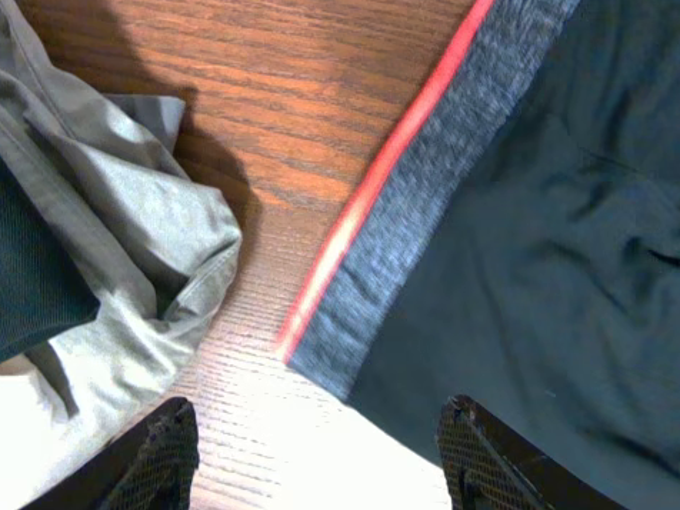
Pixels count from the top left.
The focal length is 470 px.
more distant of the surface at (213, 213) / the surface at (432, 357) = the surface at (432, 357)
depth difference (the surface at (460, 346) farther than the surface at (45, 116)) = 6 cm
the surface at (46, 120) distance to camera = 19 cm
